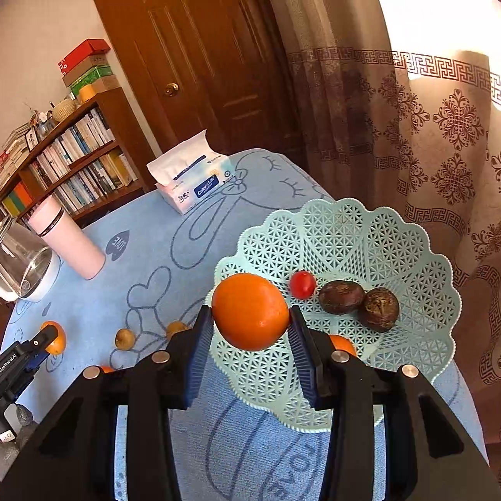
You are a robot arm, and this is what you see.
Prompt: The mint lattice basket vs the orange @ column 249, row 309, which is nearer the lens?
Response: That would be the orange.

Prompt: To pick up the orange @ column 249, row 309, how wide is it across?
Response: Maybe 4 cm.

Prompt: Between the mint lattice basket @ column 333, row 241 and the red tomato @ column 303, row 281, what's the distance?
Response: Roughly 6 cm in a straight line.

